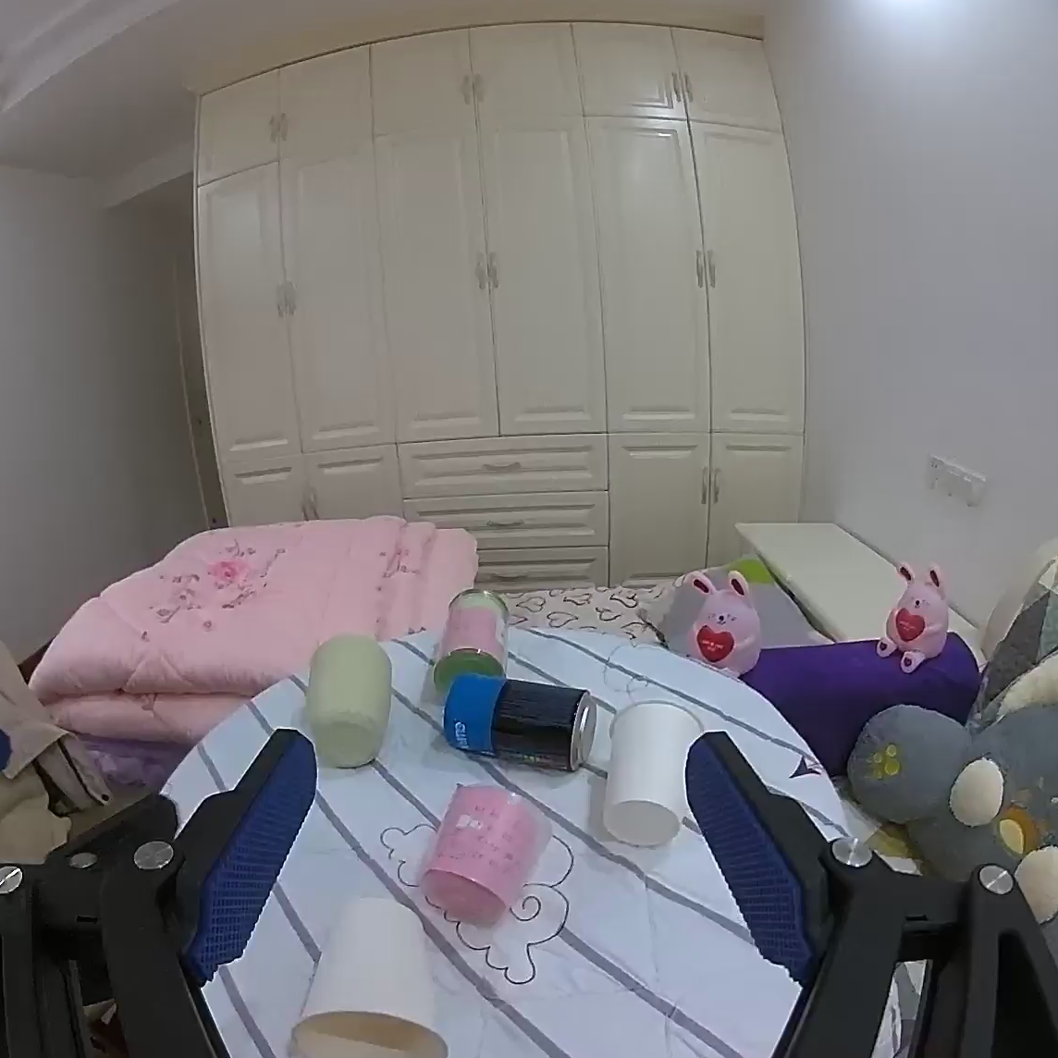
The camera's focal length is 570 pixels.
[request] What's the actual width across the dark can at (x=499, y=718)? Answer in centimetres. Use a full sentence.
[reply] The real-world width of the dark can at (x=499, y=718) is close to 6.3 cm.
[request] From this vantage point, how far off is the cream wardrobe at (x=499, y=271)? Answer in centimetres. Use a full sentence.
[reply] The cream wardrobe at (x=499, y=271) sits 180.9 cm from the camera.
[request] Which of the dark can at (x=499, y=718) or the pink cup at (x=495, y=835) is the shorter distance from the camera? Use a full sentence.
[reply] In the depth comparison of the dark can at (x=499, y=718) and the pink cup at (x=495, y=835), the closer one is the pink cup.
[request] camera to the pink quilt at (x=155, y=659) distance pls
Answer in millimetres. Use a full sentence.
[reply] In this image, the depth of the pink quilt at (x=155, y=659) is roughly 948 mm.
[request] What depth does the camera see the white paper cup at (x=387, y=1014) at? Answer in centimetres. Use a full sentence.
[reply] Seen from the camera, the white paper cup at (x=387, y=1014) lies at a depth of 18.7 cm.
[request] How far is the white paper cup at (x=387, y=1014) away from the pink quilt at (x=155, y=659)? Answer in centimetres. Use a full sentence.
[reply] The white paper cup at (x=387, y=1014) and the pink quilt at (x=155, y=659) sit about 97.7 cm from each other.
